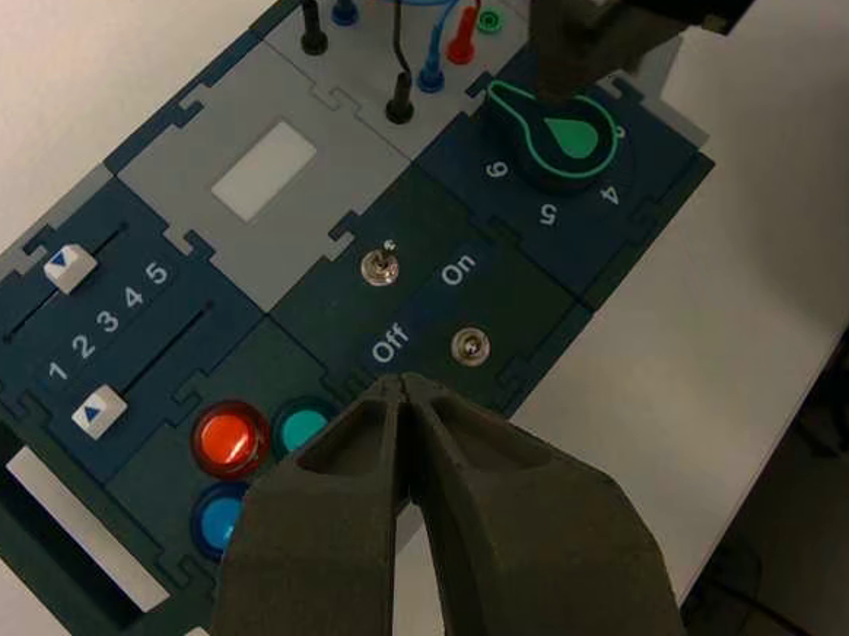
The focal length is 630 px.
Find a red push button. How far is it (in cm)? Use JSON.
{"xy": [231, 436], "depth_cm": 25.7}
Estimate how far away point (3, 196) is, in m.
0.38
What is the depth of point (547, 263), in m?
0.28
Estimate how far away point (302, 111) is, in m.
0.30
